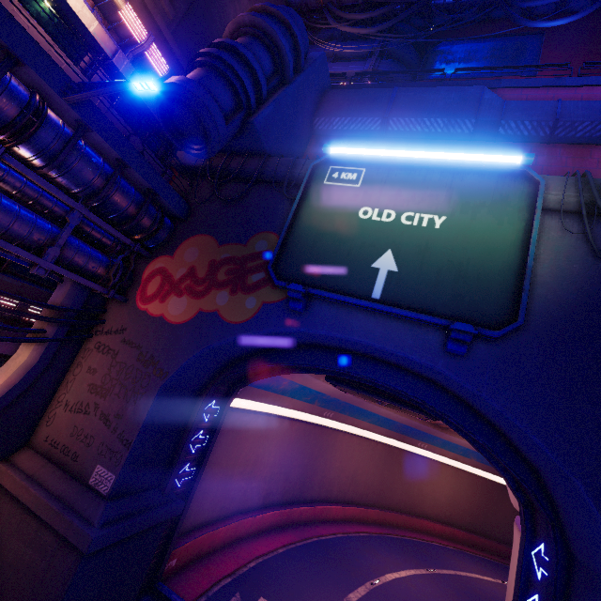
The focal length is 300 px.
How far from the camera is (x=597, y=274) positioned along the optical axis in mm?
8430

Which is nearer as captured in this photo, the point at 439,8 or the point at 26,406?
the point at 26,406

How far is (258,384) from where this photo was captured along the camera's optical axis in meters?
17.4

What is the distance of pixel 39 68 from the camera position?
7941mm

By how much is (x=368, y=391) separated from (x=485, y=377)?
661 centimetres

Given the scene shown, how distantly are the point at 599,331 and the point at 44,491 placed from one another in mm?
17484

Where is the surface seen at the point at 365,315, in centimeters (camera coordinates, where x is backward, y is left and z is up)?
(-980, -213, -47)

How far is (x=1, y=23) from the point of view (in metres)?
7.13

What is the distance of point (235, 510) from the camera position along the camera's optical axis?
19.2 m

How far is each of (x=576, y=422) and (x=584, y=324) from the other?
2.59 meters

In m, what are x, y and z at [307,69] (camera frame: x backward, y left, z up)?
(-14.38, -0.34, 11.03)

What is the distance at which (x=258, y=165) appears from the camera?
13102mm

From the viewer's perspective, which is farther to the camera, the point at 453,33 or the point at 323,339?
the point at 453,33

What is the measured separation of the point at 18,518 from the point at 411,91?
23.5m

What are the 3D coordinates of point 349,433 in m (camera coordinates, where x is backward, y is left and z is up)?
(-29.86, -4.90, -13.20)

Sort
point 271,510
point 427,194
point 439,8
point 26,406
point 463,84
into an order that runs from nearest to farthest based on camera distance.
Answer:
point 427,194
point 26,406
point 463,84
point 271,510
point 439,8

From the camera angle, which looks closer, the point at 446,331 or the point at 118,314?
the point at 446,331

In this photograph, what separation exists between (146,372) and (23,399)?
450 centimetres

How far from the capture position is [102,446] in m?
10.6

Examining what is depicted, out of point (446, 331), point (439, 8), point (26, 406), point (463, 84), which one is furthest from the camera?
point (439, 8)

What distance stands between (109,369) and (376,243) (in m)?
11.1

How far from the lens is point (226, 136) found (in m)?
11.2

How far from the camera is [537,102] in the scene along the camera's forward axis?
1261 centimetres
